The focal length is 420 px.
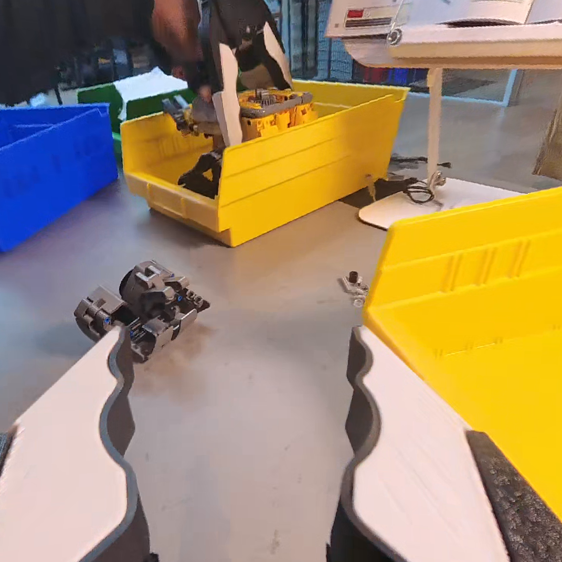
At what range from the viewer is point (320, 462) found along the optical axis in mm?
230

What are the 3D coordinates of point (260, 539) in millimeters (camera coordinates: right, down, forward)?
(-11, 130, 190)

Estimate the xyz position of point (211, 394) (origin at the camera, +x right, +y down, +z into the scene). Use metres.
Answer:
(-0.049, 0.081, 0.281)

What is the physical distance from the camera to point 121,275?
43.8 centimetres

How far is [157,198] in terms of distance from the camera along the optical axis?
51.9 centimetres

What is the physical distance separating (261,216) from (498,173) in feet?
8.247

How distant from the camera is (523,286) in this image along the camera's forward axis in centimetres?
29.7

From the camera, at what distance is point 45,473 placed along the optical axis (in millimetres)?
70

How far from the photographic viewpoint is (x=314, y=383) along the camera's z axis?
287 mm

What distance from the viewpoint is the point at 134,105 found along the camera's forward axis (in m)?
0.683

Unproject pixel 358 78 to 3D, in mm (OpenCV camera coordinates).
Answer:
(793, -2079, 5254)

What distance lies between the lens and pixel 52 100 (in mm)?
2391

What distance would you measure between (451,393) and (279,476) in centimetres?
10.1

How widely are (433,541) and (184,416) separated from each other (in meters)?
0.226

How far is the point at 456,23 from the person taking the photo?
403 mm
